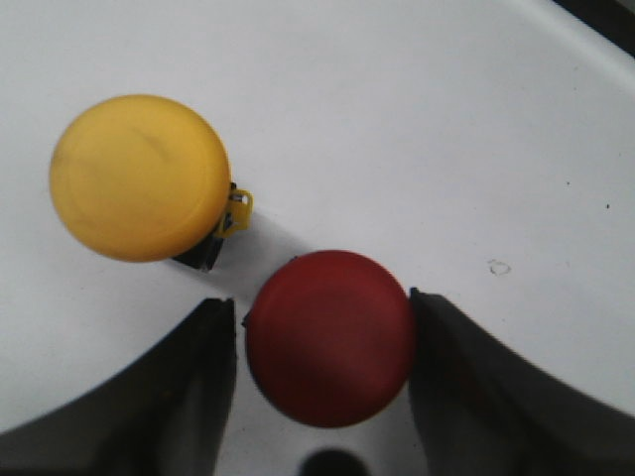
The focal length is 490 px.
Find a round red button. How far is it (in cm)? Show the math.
Location: (329, 337)
Endpoints: (319, 251), (341, 427)
Apparent size = sqrt((341 - 319)^2 + (427 - 251)^2) = 177 px
Real size ≈ 3.8 cm
Distance from the camera = focal length * real size / apparent size = 490 * 3.8 / 177 = 10.5 cm
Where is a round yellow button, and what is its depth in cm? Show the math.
Location: (141, 177)
Endpoints: (143, 262), (161, 98)
Apparent size = sqrt((161 - 143)^2 + (262 - 98)^2) = 165 px
Real size ≈ 3.7 cm
Distance from the camera = focal length * real size / apparent size = 490 * 3.7 / 165 = 11.0 cm
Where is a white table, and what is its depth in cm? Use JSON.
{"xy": [418, 120], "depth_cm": 20.1}
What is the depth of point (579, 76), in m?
0.216
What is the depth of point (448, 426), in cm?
9.3
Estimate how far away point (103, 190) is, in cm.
10.5
